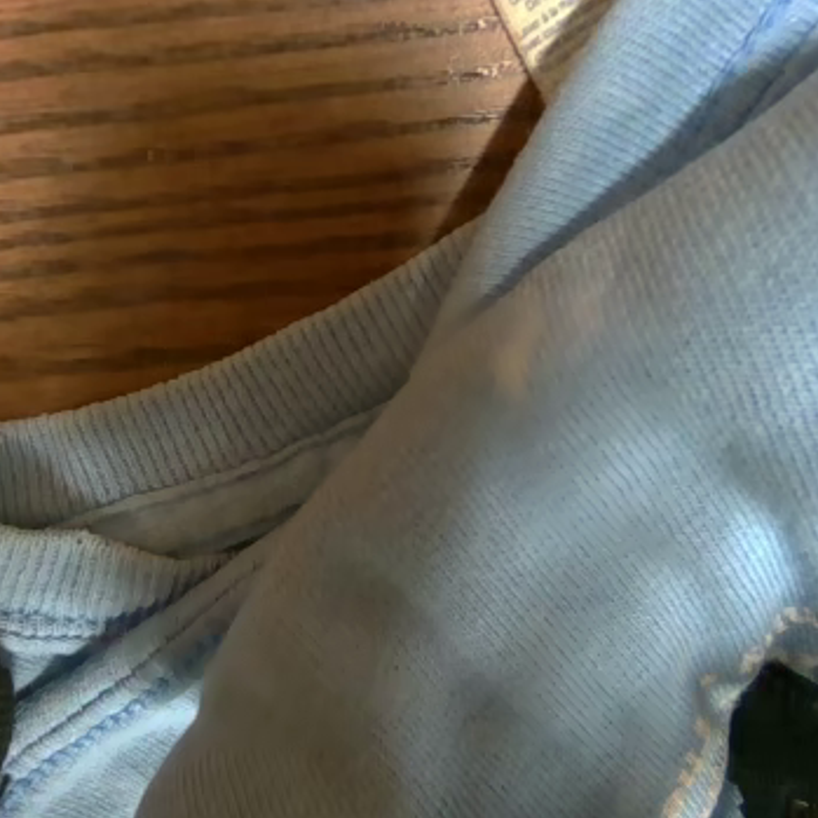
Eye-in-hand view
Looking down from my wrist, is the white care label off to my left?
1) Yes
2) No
2
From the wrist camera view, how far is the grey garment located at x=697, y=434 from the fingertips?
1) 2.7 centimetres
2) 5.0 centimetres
2
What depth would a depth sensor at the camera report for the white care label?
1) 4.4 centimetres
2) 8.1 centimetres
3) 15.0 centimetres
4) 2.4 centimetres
2
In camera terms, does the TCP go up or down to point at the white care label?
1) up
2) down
1
